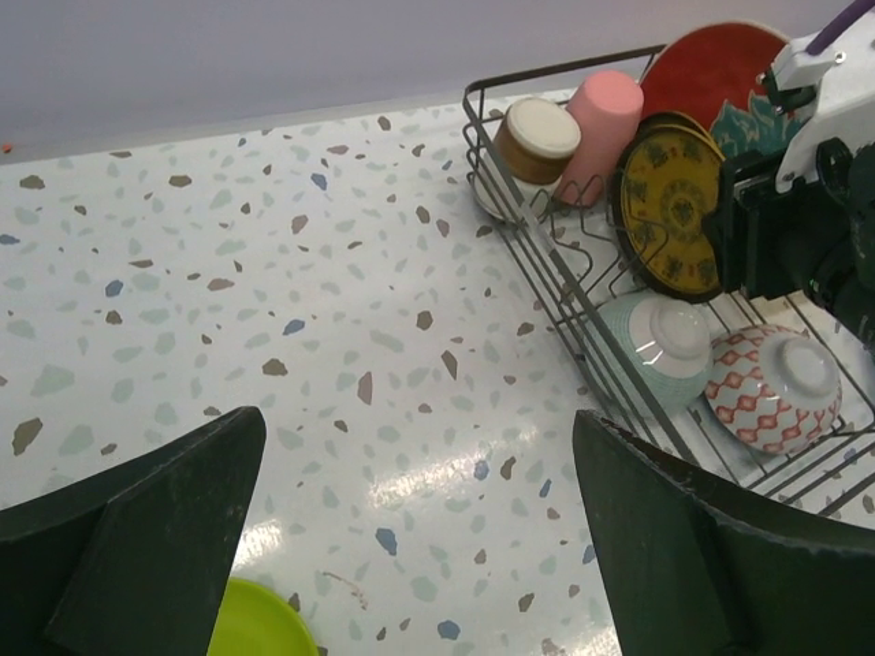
If a pan meant to centre the lime-green plate located at (256, 625) went the right way but far too far, which edge of the view would the lime-green plate located at (256, 625) drift toward, left or right?
right

From the camera's perspective, if the gripper moves sideways to knock the pink cup aside, is the gripper side farthest from the pink cup its left or right?
left

From the camera's perspective, if the gripper moves sideways to knock the pink cup aside, is the gripper side closest to the pink cup its left or right?
right

